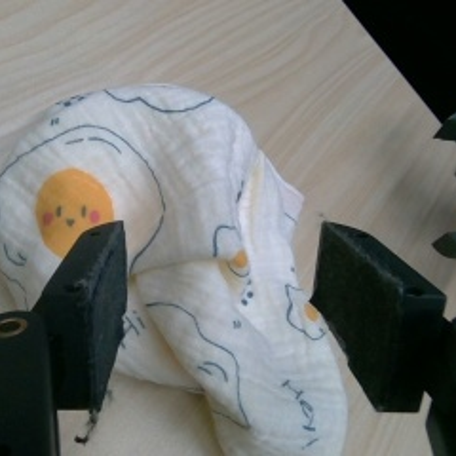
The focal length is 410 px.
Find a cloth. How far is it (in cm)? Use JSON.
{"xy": [202, 276], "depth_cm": 15.3}
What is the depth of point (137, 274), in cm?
16.4
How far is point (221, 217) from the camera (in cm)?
15.3
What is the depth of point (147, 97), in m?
0.17
